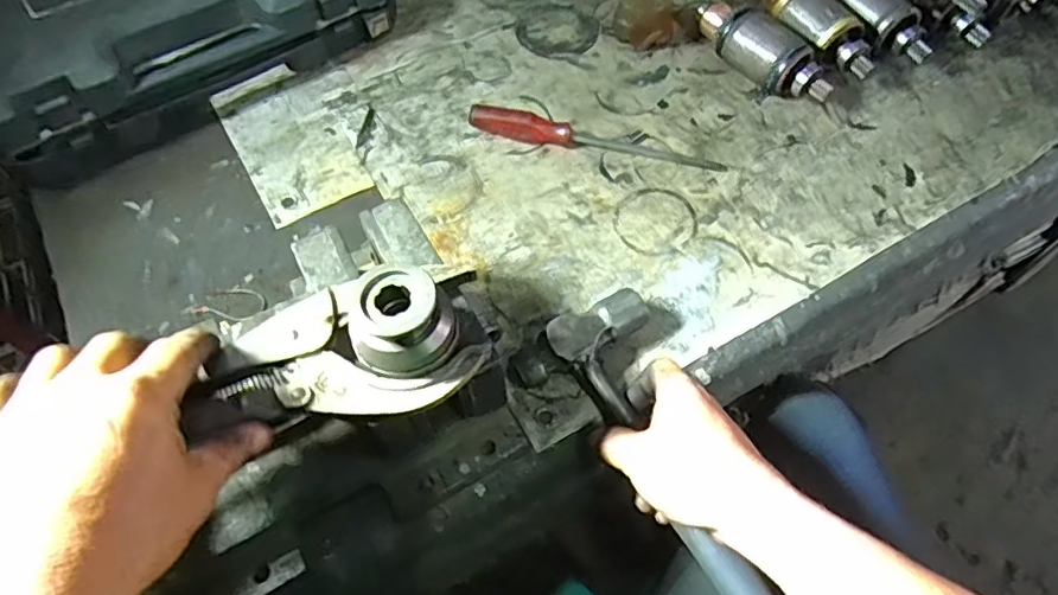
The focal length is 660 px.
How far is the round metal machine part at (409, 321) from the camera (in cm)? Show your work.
Edge pixels: (347, 326), (459, 326)
Actual size across the view: about 6.1 cm
Size in pixels = 459 - 347 = 112 px
Depth = focal length * actual size / size in pixels = 660 * 6.1 / 112 = 35.9 cm
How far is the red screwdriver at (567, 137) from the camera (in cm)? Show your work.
Edge pixels: (471, 106), (727, 171)
Actual size across the view: about 23.3 cm
Size in pixels = sqrt((727 - 471)^2 + (171 - 106)^2) = 264 px
Depth = focal length * actual size / size in pixels = 660 * 23.3 / 264 = 58.2 cm
